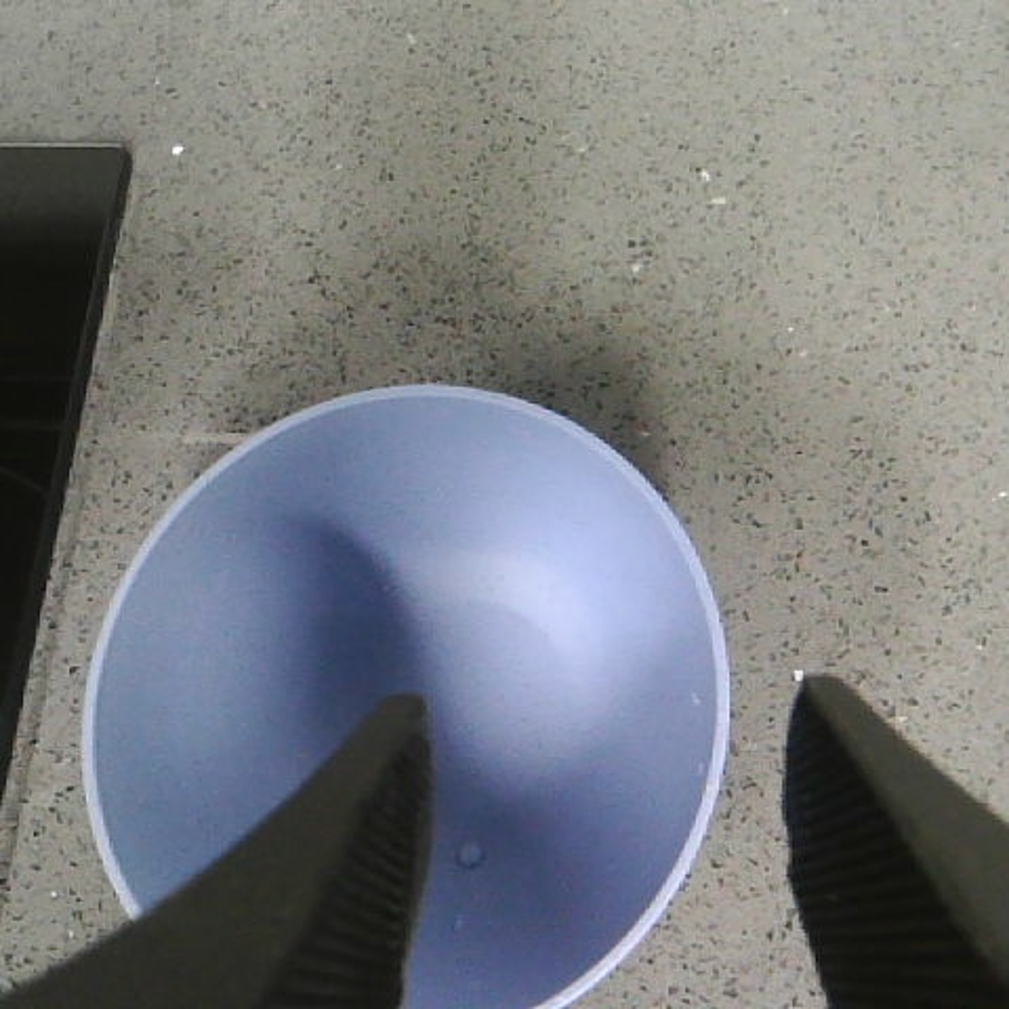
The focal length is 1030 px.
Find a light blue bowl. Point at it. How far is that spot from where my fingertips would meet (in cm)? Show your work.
Where the fingertips would meet: pixel (619, 762), depth ≈ 11.7 cm
Light blue bowl: pixel (444, 545), depth ≈ 29.7 cm
Ahead = object depth - fingertip depth = 29.7 - 11.7 = 18.0 cm
Right of the fingertips ≈ -4.9 cm
Down from the fingertips ≈ -1.4 cm
Straight-line distance = √(ahead² + right² + down²) = √(18.0² + (-4.9)² + (-1.4)²) = 18.7 cm
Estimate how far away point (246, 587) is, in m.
0.278
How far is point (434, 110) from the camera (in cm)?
36.5
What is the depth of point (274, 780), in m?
0.287
